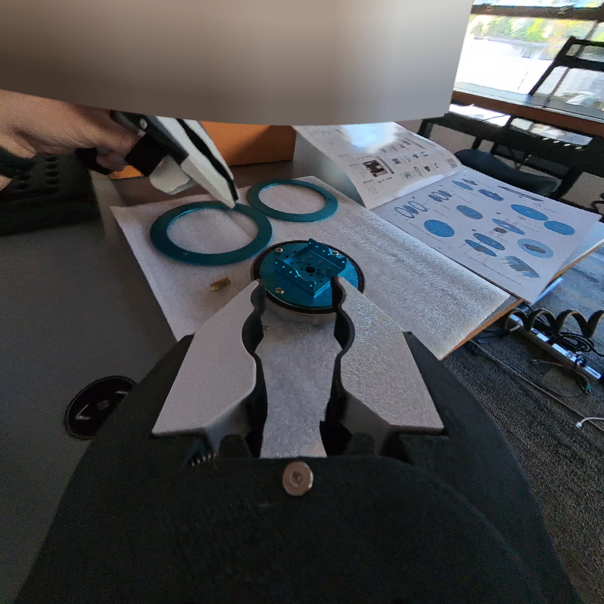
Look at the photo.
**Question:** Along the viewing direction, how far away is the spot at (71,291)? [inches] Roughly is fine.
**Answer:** 8 inches

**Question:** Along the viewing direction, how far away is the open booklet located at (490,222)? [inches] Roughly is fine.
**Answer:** 14 inches

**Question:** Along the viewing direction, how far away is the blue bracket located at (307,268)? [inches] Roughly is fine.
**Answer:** 8 inches

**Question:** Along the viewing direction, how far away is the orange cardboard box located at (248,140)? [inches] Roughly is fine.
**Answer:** 15 inches

